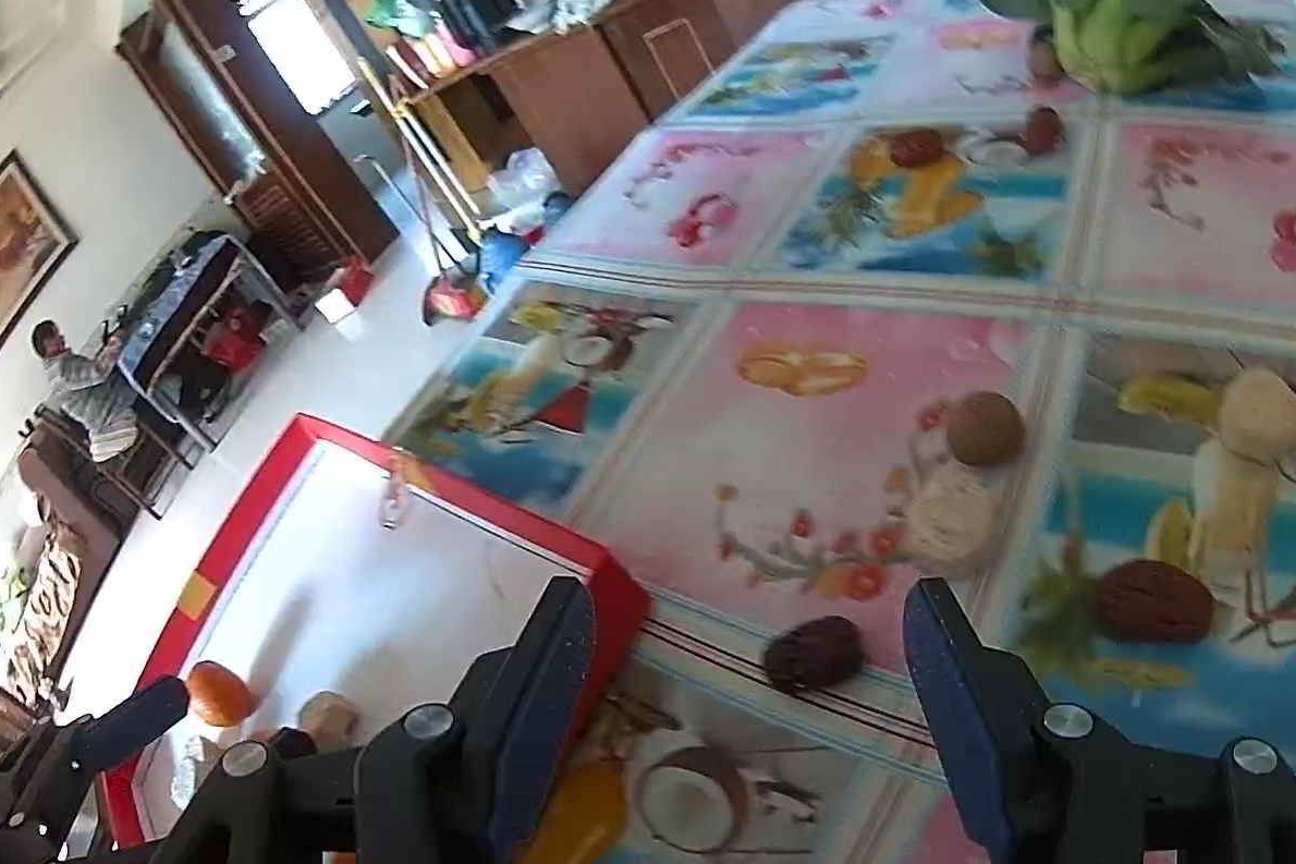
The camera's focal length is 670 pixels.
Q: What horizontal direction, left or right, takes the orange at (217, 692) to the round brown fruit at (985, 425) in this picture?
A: right
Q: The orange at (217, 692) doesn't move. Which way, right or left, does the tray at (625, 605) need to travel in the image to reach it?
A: left
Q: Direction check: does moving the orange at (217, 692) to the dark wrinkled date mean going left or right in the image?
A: right
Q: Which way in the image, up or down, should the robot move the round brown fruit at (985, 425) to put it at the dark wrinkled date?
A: down
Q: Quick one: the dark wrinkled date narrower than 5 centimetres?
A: Yes
